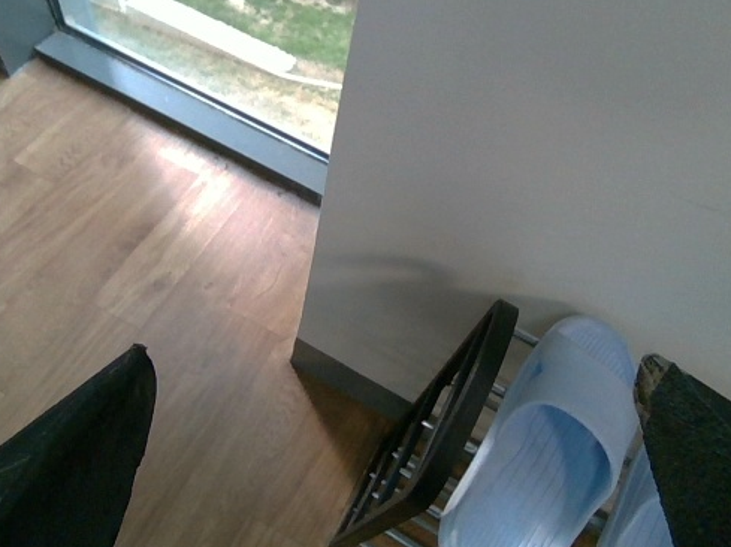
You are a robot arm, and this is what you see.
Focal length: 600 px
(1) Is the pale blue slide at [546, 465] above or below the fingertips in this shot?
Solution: below
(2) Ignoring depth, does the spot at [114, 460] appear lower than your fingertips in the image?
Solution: yes
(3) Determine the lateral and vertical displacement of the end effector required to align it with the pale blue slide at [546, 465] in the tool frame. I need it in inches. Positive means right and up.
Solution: (5.7, -11.5)
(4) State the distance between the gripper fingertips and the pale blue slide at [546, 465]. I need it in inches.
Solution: 15.5
